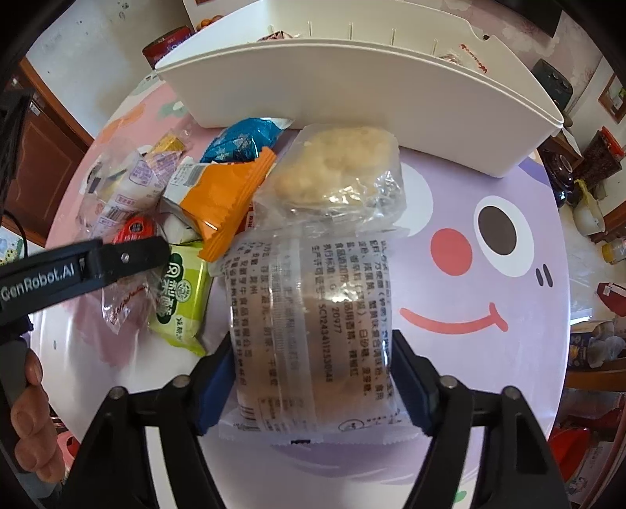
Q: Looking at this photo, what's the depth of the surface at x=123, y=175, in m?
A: ~0.107 meters.
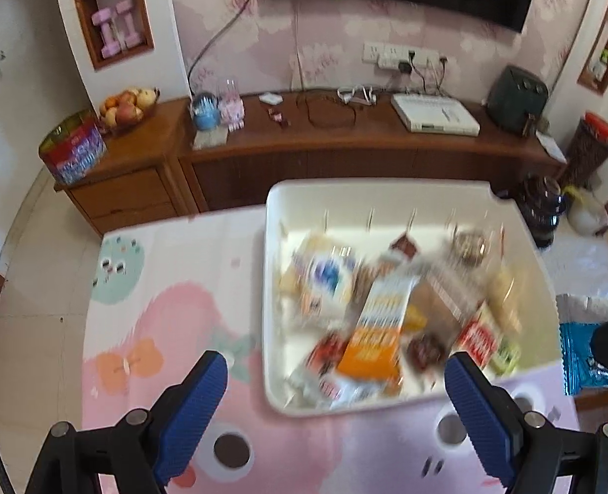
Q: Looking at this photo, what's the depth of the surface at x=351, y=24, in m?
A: ~0.962 meters.
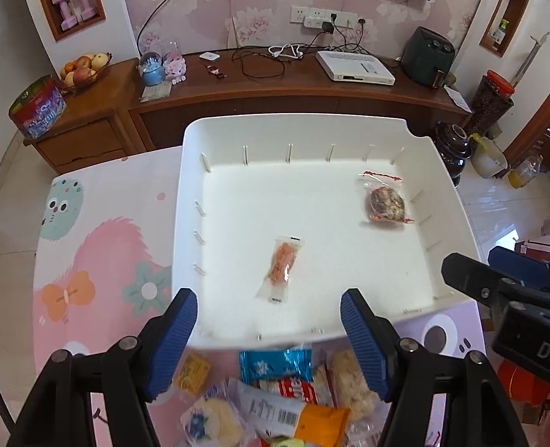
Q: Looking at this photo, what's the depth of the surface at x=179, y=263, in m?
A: ~0.206 meters.
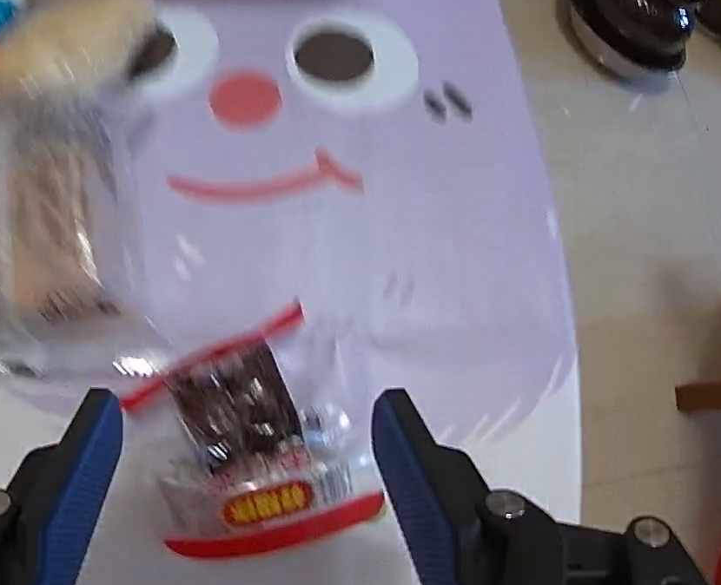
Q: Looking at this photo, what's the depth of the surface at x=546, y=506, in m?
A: ~0.202 meters.
